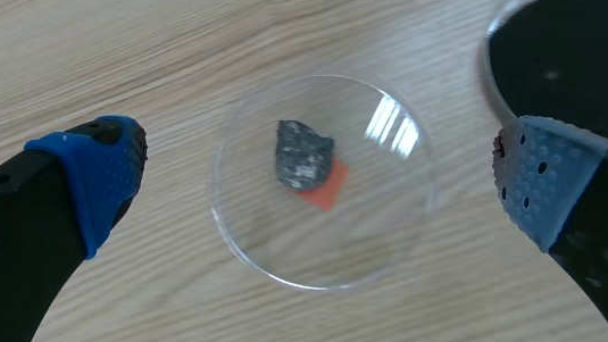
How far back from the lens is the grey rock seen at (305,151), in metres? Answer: About 0.175 m from the camera.
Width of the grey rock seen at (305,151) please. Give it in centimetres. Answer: Looks like 2.3 cm.
